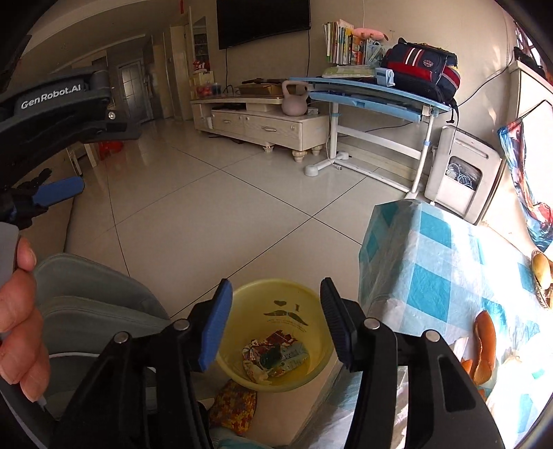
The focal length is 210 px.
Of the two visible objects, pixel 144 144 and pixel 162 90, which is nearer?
pixel 144 144

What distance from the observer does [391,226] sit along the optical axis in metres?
0.349

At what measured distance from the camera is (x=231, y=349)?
0.420m

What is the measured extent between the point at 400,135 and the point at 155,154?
84.70 inches

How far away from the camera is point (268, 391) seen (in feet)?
0.832

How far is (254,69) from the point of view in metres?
1.559

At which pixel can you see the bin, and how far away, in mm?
[249, 301], 419 mm

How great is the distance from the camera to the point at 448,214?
0.258m

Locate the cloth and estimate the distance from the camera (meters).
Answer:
(432, 249), 0.213 meters

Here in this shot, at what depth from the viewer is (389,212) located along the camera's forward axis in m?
0.371

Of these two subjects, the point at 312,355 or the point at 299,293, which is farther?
the point at 312,355

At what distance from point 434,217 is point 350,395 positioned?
10.56 inches

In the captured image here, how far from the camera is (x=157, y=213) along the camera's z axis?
1034 millimetres

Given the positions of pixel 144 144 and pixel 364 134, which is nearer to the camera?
pixel 364 134

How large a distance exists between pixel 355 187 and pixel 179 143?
1854 millimetres

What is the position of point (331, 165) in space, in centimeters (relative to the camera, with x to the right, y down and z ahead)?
(36.2, -43.5, 131.6)

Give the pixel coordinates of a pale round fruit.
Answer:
[541, 269]

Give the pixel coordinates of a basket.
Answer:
(544, 301)

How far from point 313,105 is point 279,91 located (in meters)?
0.263

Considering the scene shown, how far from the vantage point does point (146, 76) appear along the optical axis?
333.7 centimetres

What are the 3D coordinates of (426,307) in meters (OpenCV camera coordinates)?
(0.147, 0.075, 0.162)
